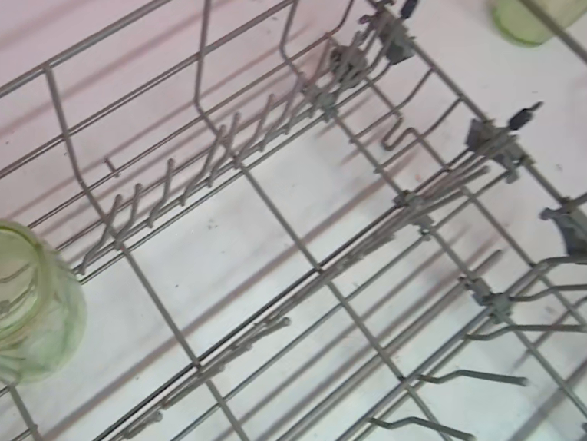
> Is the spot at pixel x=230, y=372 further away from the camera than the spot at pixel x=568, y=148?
No
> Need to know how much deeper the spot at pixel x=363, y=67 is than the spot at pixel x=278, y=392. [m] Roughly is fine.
0.09
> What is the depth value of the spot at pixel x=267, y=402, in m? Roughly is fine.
0.37
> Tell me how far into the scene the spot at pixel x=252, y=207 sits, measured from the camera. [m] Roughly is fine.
0.43
